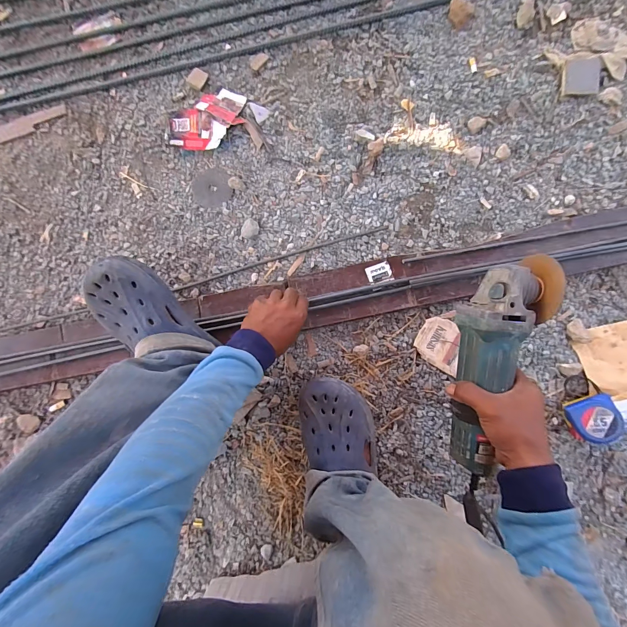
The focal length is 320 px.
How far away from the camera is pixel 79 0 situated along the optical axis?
0.631 meters

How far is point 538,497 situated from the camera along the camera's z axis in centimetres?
31.1

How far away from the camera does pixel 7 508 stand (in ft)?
0.831

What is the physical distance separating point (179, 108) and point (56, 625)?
27.64 inches

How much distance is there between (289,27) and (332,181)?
0.312 metres

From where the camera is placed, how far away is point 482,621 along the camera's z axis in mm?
135

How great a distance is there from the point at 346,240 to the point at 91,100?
55.5 centimetres

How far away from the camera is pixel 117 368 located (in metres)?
0.371

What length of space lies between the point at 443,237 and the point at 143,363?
0.506m

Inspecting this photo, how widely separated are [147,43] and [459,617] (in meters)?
0.888

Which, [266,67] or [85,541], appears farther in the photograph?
[266,67]

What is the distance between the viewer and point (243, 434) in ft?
1.752

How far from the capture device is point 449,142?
57.2 centimetres

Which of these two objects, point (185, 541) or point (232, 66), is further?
point (232, 66)

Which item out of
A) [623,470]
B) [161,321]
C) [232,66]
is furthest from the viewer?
[232,66]

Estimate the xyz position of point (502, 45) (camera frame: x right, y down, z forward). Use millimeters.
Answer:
(343, -487, 582)

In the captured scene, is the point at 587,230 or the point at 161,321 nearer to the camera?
the point at 161,321

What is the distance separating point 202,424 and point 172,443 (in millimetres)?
34

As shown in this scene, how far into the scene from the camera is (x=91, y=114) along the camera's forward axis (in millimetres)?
608

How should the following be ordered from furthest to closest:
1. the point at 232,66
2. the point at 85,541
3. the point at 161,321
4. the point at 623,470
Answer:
1. the point at 232,66
2. the point at 623,470
3. the point at 161,321
4. the point at 85,541

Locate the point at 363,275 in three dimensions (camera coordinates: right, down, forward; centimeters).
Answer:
(8.5, -6.4, 53.8)

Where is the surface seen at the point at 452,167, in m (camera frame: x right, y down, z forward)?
(0.248, -0.259, 0.570)

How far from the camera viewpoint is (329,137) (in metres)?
0.582
